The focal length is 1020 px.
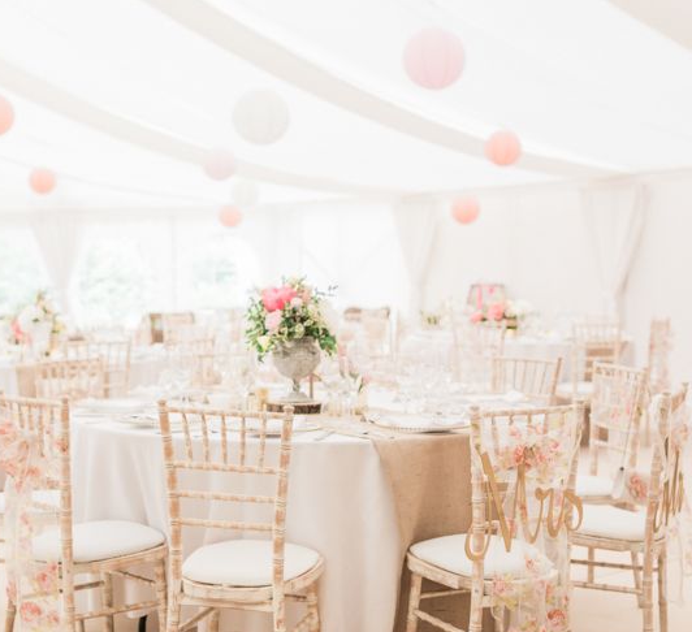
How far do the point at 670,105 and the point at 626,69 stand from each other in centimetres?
104

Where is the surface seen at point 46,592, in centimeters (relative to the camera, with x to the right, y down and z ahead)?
(-102, 94, 340)

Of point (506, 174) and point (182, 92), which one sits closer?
point (182, 92)

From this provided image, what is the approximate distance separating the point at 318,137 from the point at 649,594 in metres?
8.19

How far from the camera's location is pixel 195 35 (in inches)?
326

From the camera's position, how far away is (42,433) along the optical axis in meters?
3.42

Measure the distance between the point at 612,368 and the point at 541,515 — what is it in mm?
1392

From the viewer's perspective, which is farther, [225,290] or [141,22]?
[225,290]

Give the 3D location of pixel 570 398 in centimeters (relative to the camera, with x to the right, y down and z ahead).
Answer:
(179, 66, 816)

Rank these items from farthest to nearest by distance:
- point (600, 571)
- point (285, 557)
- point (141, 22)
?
point (141, 22), point (600, 571), point (285, 557)

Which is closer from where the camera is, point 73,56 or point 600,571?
point 600,571

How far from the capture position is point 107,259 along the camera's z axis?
54.8 feet

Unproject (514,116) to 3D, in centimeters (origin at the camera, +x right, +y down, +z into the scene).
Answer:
(154, -183, 945)

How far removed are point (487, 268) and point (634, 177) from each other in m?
2.45

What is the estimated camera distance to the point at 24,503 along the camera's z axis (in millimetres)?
3432

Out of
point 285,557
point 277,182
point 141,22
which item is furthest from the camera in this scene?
point 277,182

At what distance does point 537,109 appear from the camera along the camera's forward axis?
9194mm

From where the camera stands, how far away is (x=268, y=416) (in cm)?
296

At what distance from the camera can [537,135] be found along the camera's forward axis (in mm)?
10072

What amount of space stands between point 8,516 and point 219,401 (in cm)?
114

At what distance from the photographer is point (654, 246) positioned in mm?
11453

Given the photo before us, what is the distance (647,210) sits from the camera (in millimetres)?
11503

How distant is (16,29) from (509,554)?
681 cm
